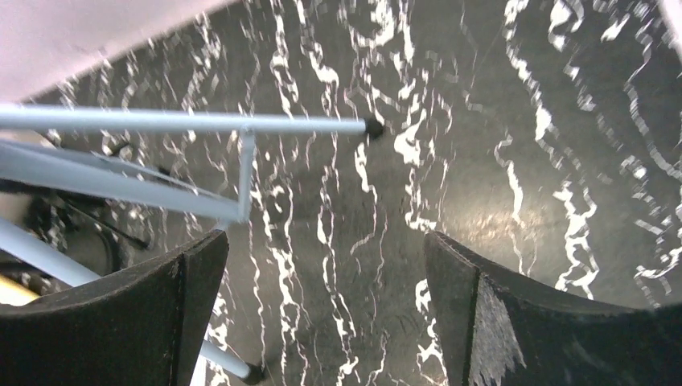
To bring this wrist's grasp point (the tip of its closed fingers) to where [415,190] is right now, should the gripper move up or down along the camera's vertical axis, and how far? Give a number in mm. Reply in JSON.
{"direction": "up", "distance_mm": 23}

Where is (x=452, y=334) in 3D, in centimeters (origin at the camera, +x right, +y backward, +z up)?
(3.6, -11.2, -4.4)

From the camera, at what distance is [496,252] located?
0.32 m

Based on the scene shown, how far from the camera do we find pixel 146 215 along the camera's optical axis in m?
0.49

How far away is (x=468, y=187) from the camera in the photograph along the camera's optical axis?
33.4 cm

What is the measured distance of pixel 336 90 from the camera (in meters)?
0.41

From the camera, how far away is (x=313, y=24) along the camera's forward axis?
44.5 centimetres

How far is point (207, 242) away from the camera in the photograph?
5.01 inches

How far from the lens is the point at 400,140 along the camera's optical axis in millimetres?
370

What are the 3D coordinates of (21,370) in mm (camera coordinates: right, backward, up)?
(-52, -56, -28)

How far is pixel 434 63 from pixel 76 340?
381 millimetres

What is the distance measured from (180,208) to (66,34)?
504 mm

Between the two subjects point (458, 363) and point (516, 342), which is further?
point (458, 363)

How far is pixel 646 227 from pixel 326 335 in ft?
0.98

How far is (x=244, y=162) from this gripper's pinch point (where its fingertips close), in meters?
0.17

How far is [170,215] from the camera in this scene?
0.48 metres

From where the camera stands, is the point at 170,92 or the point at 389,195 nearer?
the point at 389,195

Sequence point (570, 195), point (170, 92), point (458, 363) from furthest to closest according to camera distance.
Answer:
point (170, 92), point (570, 195), point (458, 363)

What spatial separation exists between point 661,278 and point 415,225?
195 millimetres

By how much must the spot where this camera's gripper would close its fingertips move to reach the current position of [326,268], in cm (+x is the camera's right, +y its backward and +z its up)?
(-0.9, -22.6, -5.9)

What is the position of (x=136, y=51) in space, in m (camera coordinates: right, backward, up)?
(-0.344, -0.579, 0.243)

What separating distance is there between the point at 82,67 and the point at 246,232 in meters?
0.50

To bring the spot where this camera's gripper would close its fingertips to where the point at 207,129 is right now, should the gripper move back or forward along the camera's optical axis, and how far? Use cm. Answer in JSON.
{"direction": "forward", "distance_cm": 10.2}

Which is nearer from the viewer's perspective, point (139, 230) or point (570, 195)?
point (570, 195)

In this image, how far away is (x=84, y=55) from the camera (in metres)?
0.61

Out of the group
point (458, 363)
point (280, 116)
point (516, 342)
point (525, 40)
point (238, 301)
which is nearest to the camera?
point (516, 342)

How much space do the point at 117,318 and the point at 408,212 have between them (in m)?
0.30
